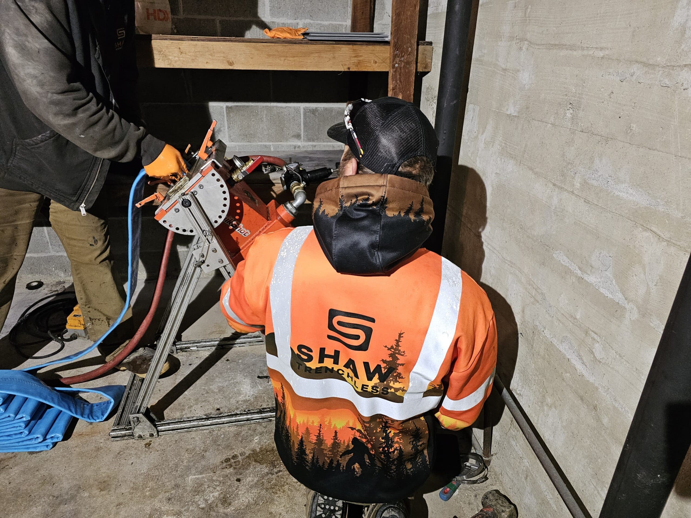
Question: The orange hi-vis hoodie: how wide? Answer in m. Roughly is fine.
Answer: roughly 0.6 metres

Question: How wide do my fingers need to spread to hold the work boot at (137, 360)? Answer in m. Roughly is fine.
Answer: Around 0.1 metres, I'd say.

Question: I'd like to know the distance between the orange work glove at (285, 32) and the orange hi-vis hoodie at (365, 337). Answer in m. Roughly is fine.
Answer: The distance is about 1.5 metres.

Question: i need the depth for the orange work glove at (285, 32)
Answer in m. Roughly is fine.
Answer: Looks like 2.2 metres.

